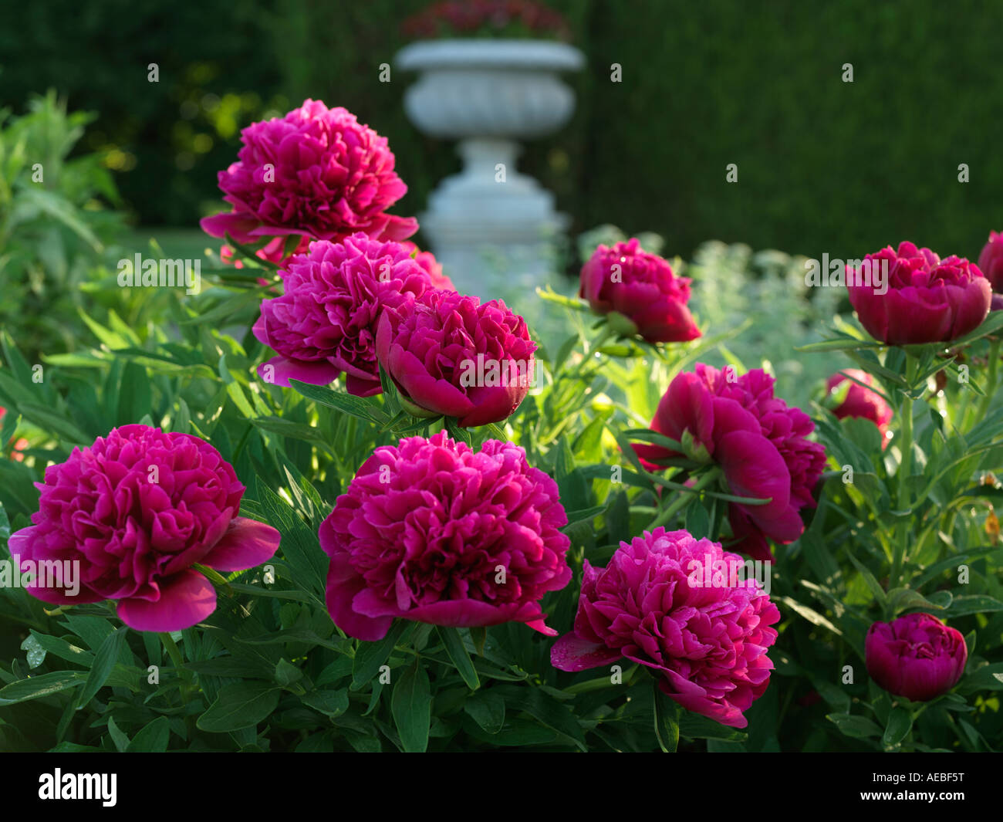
Distance of the green stem at x=903, y=475 from the lens?
=> It's about 1.12 m away.
Check whether the peony petal at x=171, y=604 lies at a greater depth than the white stone urn at x=490, y=136.
=> No
Distance of the magenta peony flower at x=143, y=526 from the lens?
=> That's 0.87 m.
Need depth of the surface at x=325, y=310 from the camera.
=> 0.99 m from the camera.
